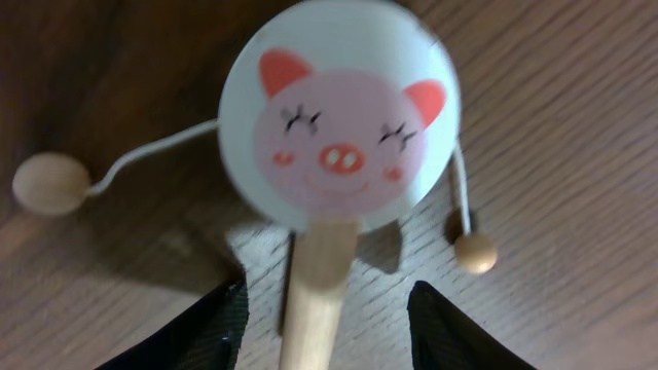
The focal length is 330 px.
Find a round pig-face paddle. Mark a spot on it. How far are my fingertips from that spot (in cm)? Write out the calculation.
Where the fingertips would meet: pixel (325, 306), depth ≈ 9.5 cm
Round pig-face paddle: pixel (339, 108), depth ≈ 6.3 cm
Forward = object depth - fingertip depth = 6.3 - 9.5 = -3.2 cm
Right of the fingertips ≈ 0.3 cm
Down from the fingertips ≈ -4.9 cm
Straight-line distance = √(forward² + right² + down²) = √((-3.2)² + 0.3² + (-4.9)²) = 5.9 cm
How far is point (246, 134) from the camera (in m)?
0.06
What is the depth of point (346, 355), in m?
0.12
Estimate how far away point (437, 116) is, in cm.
6.7
